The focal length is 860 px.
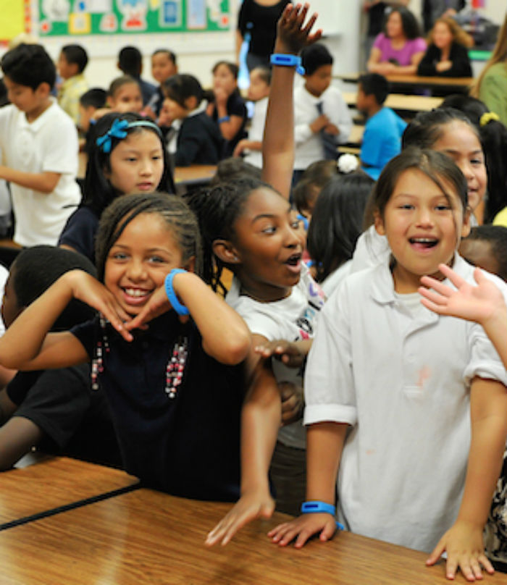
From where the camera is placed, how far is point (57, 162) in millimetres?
3932

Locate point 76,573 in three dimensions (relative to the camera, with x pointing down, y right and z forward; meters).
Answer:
(0.42, -0.26, 1.28)

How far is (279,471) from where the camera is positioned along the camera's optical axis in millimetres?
1796

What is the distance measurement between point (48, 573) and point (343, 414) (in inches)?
21.5

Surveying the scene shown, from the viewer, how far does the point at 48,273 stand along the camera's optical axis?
196cm

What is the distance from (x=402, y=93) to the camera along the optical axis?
8367mm

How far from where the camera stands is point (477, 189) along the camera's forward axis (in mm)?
2227

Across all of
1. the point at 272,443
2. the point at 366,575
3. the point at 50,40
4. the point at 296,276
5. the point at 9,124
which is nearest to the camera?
the point at 366,575

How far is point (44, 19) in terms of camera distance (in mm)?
8836

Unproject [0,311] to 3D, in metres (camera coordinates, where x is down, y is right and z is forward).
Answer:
(0.05, -0.61, 2.07)

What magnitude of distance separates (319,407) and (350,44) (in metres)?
10.1

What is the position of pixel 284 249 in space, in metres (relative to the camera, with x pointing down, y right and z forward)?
(-0.09, 0.06, 1.74)

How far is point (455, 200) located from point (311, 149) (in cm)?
415

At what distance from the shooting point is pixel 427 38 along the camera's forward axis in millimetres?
9359

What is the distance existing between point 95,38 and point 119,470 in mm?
8271

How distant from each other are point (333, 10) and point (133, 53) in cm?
403

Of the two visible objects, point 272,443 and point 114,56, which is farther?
point 114,56

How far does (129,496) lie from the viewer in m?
1.56

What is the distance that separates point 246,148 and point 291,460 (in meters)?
4.13

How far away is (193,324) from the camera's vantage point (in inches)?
60.9

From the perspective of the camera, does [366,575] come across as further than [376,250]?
No

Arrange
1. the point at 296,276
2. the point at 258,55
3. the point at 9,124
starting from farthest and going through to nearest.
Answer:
the point at 258,55 → the point at 9,124 → the point at 296,276
